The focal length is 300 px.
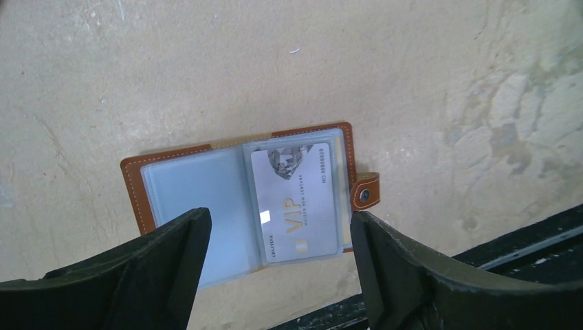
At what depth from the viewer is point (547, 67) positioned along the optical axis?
0.229 metres

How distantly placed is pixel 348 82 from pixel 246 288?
18.0cm

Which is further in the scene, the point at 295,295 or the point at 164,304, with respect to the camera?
the point at 295,295

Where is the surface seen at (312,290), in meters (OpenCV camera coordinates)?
(0.014, 0.105, 0.249)

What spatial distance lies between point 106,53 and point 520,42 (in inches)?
11.58

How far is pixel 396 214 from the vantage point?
24.2 cm

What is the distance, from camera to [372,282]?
0.363 ft

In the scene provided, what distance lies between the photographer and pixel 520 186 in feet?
0.823

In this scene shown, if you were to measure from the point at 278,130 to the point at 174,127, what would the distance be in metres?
0.072

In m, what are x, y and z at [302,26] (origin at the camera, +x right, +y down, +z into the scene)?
(0.005, -0.095, 0.200)

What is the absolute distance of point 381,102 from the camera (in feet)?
0.719

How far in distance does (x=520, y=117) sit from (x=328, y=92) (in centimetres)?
16.0

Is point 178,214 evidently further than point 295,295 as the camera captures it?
No

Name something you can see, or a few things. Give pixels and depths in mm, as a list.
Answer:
- silvery-grey credit card [298,199]: 214 mm

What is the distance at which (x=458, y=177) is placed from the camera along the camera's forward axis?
0.792 feet

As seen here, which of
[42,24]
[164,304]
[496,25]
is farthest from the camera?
[496,25]

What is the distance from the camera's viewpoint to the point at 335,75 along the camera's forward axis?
21.0 cm

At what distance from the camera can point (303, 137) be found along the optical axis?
20.5 cm
